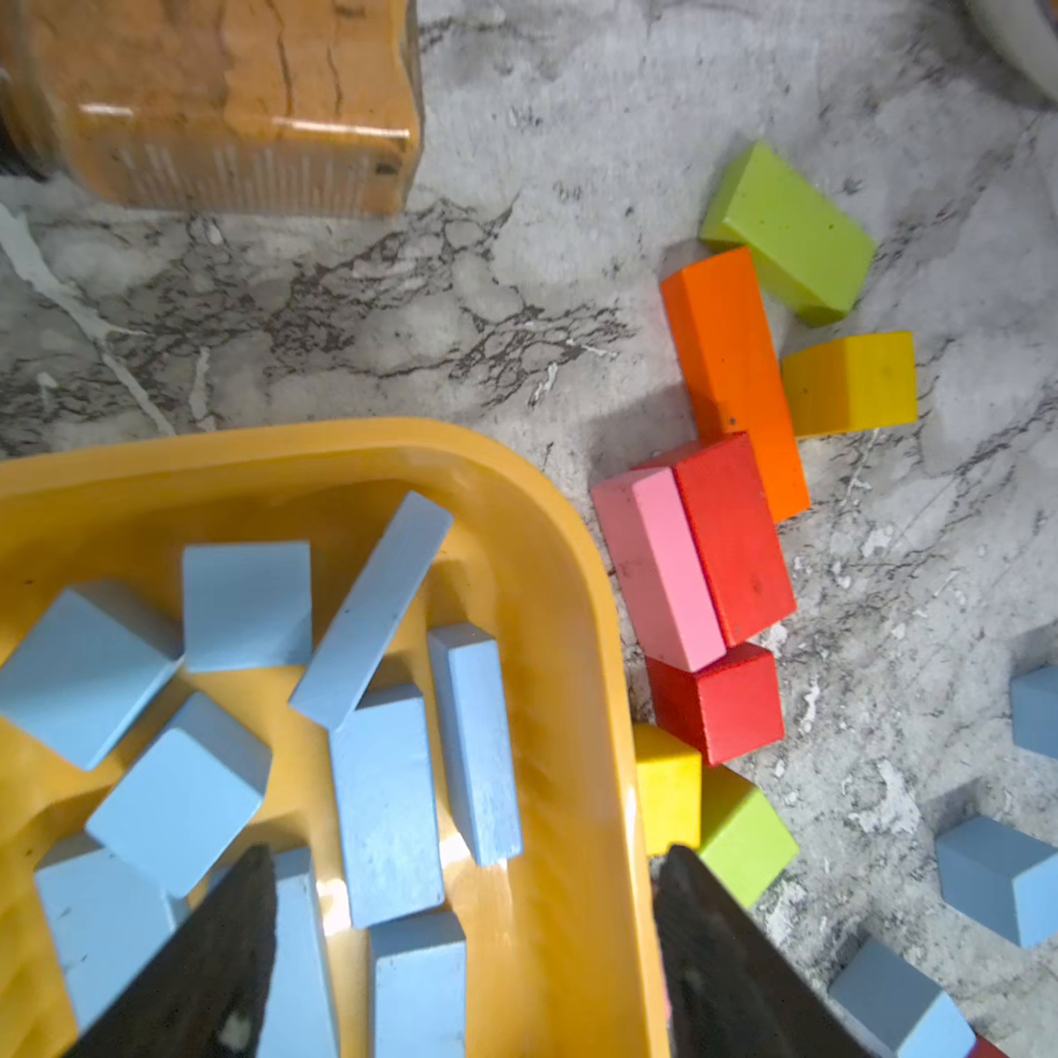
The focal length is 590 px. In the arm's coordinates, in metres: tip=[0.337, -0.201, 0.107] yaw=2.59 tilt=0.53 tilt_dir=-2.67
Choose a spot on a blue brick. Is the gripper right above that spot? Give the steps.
Blue brick: at (383, 762)
Where the gripper would land: (380, 723)
Offset right in the image ~ 0.001 m
Offset up in the image ~ -0.011 m
Image right, in the arm's axes = (cos(yaw), sin(yaw)) = (cos(2.59), sin(2.59)) = (-0.852, 0.524)
Image up, in the arm's axes = (-sin(yaw), cos(yaw)) = (-0.524, -0.852)
Move = offset right * image right + offset up * image up = 0.001 * (-0.852, 0.524) + (-0.011) * (-0.524, -0.852) = (0.005, 0.010) m
Goal = tip + move = (0.337, -0.201) + (0.005, 0.010) = (0.342, -0.191) m
Distance to move = sqrt(0.005**2 + 0.010**2) = 0.011 m
Lined up (within 0.02 m)? 0.011 < 0.02, so yes
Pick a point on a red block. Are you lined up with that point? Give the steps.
Red block: at (718, 707)
Where the gripper would land: (380, 723)
Offset right in the image ~ 0.103 m
Offset up in the image ~ -0.002 m
Image right, in the arm's axes = (cos(yaw), sin(yaw)) = (cos(2.59), sin(2.59)) = (-0.852, 0.524)
Image up, in the arm's axes = (-sin(yaw), cos(yaw)) = (-0.524, -0.852)
Move = offset right * image right + offset up * image up = 0.103 * (-0.852, 0.524) + (-0.002) * (-0.524, -0.852) = (-0.087, 0.056) m
Goal = tip + move = (0.337, -0.201) + (-0.087, 0.056) = (0.250, -0.145) m
Distance to move = sqrt((-0.087)**2 + 0.056**2) = 0.103 m
Lined up (within 0.02 m)? 0.103 >= 0.02, so no
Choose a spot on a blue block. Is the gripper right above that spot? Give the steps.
Blue block: at (95, 659)
Where the gripper would land: (380, 723)
Offset right in the image ~ -0.068 m
Offset up in the image ~ 0.024 m
Image right, in the arm's axes = (cos(yaw), sin(yaw)) = (cos(2.59), sin(2.59)) = (-0.852, 0.524)
Image up, in the arm's axes = (-sin(yaw), cos(yaw)) = (-0.524, -0.852)
Move = offset right * image right + offset up * image up = -0.068 * (-0.852, 0.524) + 0.024 * (-0.524, -0.852) = (0.045, -0.056) m
Goal = tip + move = (0.337, -0.201) + (0.045, -0.056) = (0.382, -0.257) m
Distance to move = sqrt(0.045**2 + (-0.056)**2) = 0.072 m
Lined up (within 0.02 m)? 0.072 >= 0.02, so no
